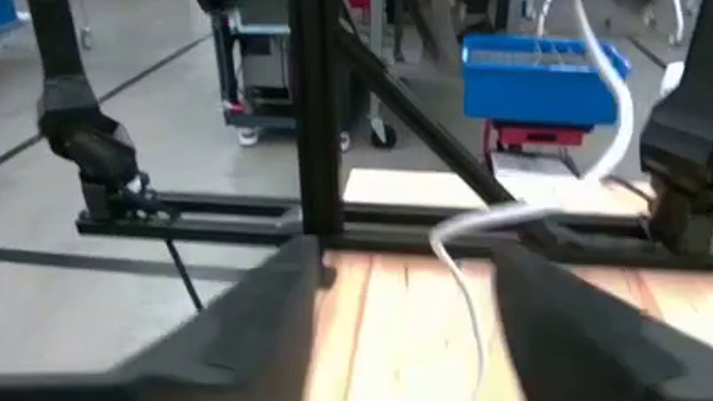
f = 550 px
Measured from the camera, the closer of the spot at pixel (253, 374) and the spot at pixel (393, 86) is the spot at pixel (253, 374).
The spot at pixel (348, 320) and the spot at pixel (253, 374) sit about 43.0 centimetres from each other.
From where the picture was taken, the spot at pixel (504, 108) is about 188.6 centimetres away.
